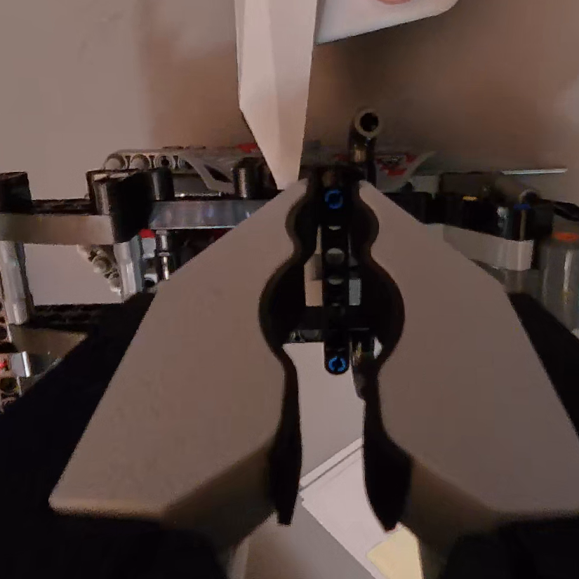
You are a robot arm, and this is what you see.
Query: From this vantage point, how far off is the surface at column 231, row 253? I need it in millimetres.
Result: Around 107 millimetres.
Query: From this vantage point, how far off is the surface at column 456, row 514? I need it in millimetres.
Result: Around 67 millimetres.
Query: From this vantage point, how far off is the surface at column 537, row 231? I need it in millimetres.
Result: Around 131 millimetres.
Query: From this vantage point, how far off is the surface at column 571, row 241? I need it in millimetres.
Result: Around 127 millimetres.
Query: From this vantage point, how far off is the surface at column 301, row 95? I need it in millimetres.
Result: Around 137 millimetres.
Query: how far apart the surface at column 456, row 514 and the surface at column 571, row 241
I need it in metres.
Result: 0.085 metres or so.
